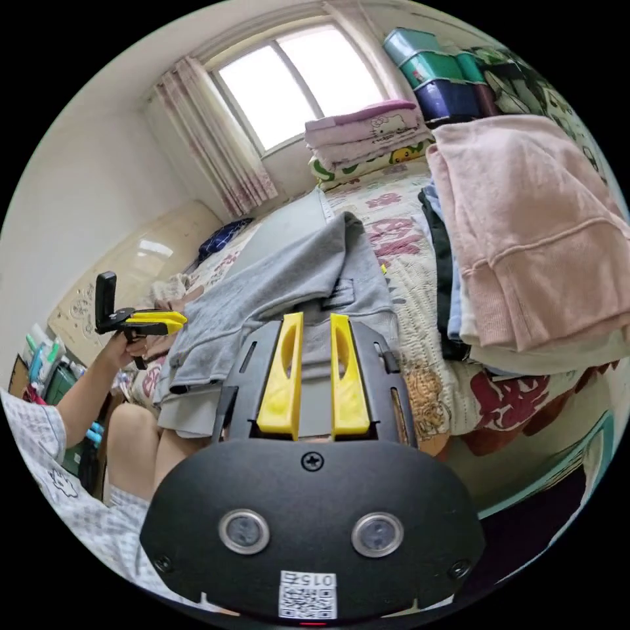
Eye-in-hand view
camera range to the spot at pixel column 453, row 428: 15.8 centimetres
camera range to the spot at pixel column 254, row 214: 192.2 centimetres
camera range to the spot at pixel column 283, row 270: 35.8 centimetres
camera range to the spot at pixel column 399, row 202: 52.5 centimetres
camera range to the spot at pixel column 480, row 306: 13.6 centimetres
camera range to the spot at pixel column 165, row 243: 131.0 centimetres
